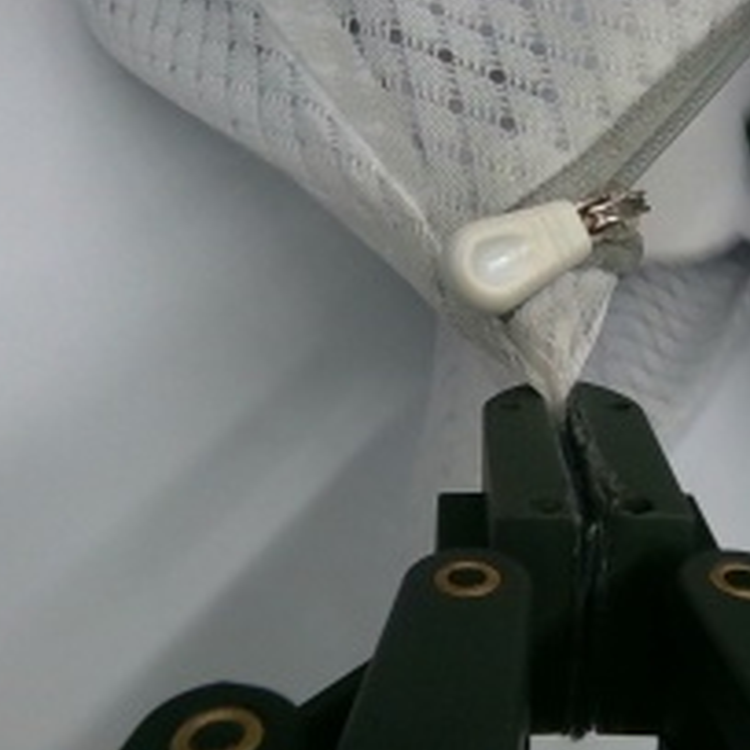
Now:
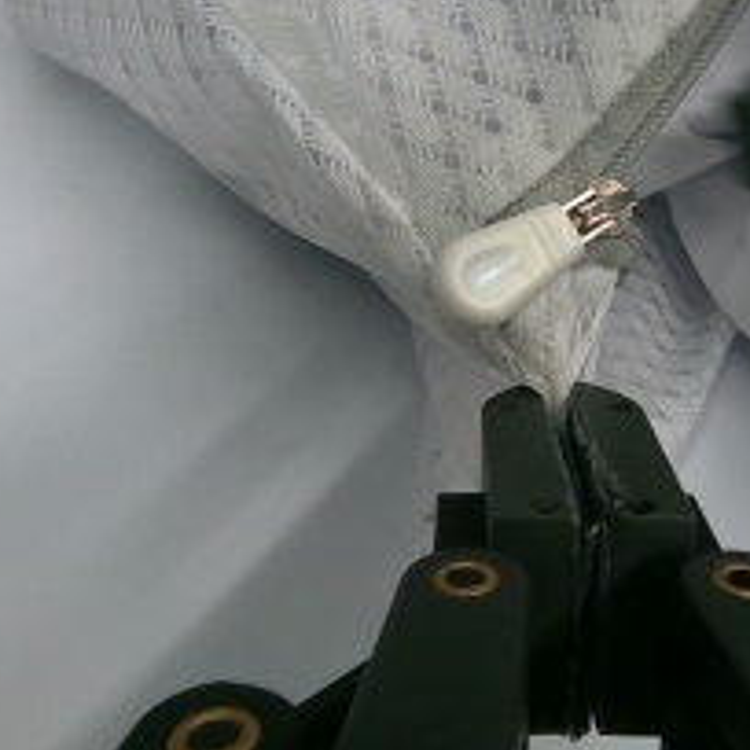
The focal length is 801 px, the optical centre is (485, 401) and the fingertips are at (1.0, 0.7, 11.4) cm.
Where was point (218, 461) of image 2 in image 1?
[219, 456]
